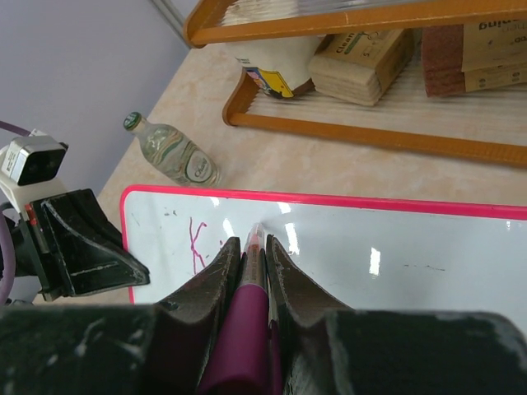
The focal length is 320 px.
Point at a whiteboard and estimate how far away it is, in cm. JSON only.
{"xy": [380, 254], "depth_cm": 18.1}
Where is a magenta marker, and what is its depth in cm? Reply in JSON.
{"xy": [236, 369], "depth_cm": 5.8}
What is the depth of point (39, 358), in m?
0.031
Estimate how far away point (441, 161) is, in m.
0.365
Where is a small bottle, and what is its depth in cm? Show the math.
Position in the image: (167, 148)
Opposite edges: (156, 168), (185, 135)
Size in pixels = √((185 - 156)² + (168 - 135)²) = 44 px
Physical size ≈ 6.2 cm
Distance = focal length · physical size / size in pixels = 320 · 6.2 / 44 = 45.1 cm
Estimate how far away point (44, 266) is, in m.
0.306
